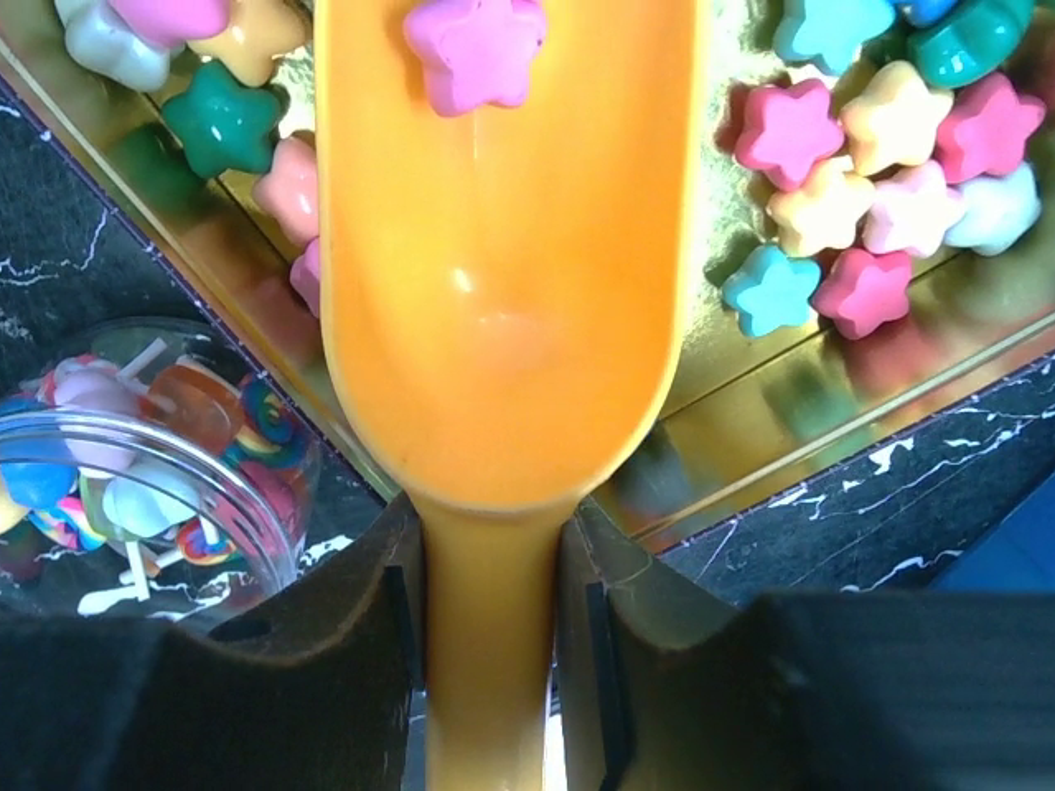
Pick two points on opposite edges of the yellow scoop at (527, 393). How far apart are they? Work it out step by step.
Physical size: about 5.4 cm
Endpoints: (339, 396), (664, 391)
Size in the image = sqrt((664 - 339)^2 + (396 - 391)^2) = 325 px
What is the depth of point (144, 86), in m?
0.142
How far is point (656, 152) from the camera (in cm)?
11.6
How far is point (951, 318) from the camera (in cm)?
17.9
